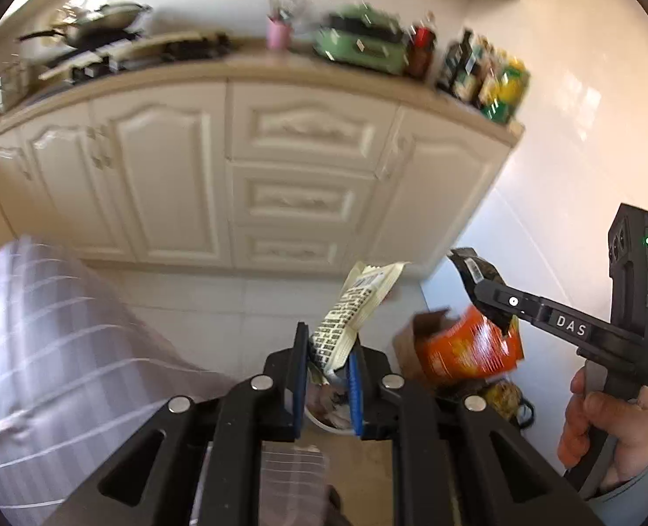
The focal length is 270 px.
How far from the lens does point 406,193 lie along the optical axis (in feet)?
2.564

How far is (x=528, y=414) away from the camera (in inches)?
19.76

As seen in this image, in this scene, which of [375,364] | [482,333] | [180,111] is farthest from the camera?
[482,333]

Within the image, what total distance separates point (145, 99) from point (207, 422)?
2.349ft

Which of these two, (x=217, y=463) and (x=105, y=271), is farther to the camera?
(x=105, y=271)

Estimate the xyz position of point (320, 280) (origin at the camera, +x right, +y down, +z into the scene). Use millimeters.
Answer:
(-15, 73, 1129)

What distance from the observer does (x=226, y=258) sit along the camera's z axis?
942mm

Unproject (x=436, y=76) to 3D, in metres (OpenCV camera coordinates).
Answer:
(0.395, -0.652, 0.722)

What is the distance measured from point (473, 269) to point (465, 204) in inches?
29.69

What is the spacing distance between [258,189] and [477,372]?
854mm

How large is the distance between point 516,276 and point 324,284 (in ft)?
2.413

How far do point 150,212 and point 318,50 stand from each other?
2.363 feet

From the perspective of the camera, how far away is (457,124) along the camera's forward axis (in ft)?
1.961

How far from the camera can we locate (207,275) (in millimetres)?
1028

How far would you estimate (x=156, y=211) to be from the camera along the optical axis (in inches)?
28.84

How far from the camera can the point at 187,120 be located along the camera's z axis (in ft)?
1.751

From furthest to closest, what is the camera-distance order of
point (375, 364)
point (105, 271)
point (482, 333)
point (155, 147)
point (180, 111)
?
point (105, 271) > point (482, 333) > point (155, 147) > point (180, 111) > point (375, 364)

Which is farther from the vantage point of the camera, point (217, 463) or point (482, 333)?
point (482, 333)

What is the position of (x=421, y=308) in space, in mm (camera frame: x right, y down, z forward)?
(436, 202, 1144)

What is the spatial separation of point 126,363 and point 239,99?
58.6cm

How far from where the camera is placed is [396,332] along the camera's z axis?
1038 millimetres

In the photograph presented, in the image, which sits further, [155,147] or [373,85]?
[155,147]

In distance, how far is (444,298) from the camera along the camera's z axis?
40.72 inches
